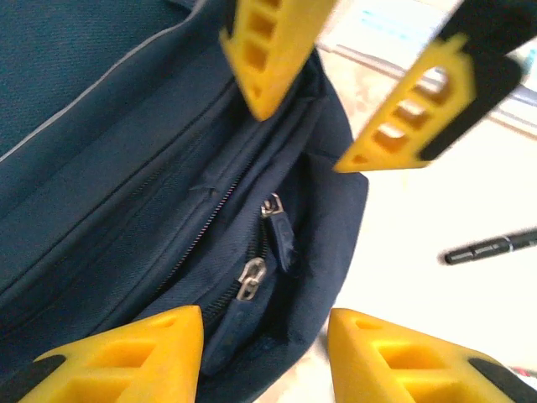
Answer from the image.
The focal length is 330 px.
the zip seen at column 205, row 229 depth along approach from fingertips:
2.1 inches
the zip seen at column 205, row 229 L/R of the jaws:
left
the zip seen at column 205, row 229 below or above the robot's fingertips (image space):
above
